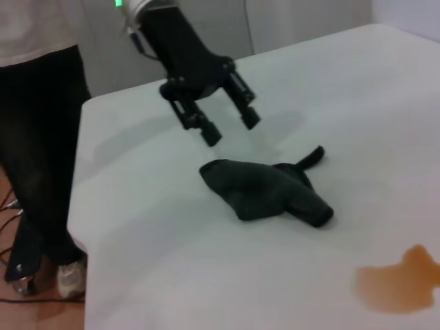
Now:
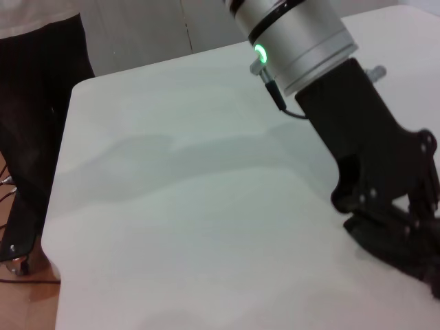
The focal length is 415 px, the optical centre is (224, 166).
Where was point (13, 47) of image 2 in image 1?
[15, 75]
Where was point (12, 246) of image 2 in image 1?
[18, 266]
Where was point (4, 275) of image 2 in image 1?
[10, 295]
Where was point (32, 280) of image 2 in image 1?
[39, 299]
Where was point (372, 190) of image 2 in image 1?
moved
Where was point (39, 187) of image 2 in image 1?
[43, 208]
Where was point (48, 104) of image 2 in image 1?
[49, 127]
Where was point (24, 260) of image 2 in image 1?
[31, 280]
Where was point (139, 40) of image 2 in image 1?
[133, 65]
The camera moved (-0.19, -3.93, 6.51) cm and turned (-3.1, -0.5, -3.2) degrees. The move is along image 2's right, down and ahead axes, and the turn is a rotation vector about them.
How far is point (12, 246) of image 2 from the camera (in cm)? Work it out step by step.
Match in image 1: (18, 266)
Lens distortion: small
Corrected for the turn = (18, 266) rotated by (3.1, 0.5, 3.2) degrees = (20, 231)
Disparity in y = 231 - 246 = -15 px
Pixels from centre = 231 - 166 = 65 px
Depth = (focal length * move down - pixels from centre * move ahead) / disparity = (415 * (-3.93) - 65 * 6.51) / (-15) = (-1630.95 - 423.15) / (-15) = -2054.1 / (-15) = 136.9 cm
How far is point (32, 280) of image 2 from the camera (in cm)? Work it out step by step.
Match in image 1: (39, 299)
Lens distortion: small
Corrected for the turn = (39, 299) rotated by (3.1, 0.5, 3.2) degrees = (40, 264)
Disparity in y = 264 - 280 = -16 px
Pixels from centre = 264 - 166 = 98 px
Depth = (focal length * move down - pixels from centre * move ahead) / disparity = (415 * (-3.93) - 98 * 6.51) / (-16) = (-1630.95 - 637.98) / (-16) = -2268.93 / (-16) = 141.8 cm
